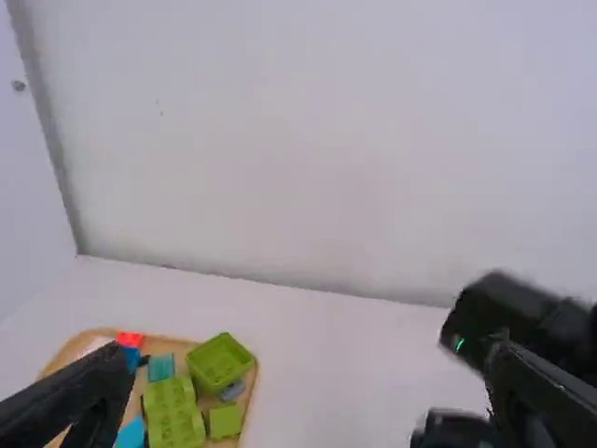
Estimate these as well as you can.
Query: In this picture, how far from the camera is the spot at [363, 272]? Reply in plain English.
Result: The camera sees the spot at [363, 272] at a depth of 25.8 inches.
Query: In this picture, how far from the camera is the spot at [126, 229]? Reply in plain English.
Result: The camera sees the spot at [126, 229] at a depth of 26.8 inches.
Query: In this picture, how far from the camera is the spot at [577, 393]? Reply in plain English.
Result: The camera sees the spot at [577, 393] at a depth of 2.6 inches.
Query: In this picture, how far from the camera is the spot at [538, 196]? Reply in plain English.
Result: The camera sees the spot at [538, 196] at a depth of 21.6 inches.
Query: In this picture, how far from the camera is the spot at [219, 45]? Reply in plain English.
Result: The camera sees the spot at [219, 45] at a depth of 20.0 inches.
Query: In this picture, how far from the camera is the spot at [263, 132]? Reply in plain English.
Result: The camera sees the spot at [263, 132] at a depth of 22.0 inches.
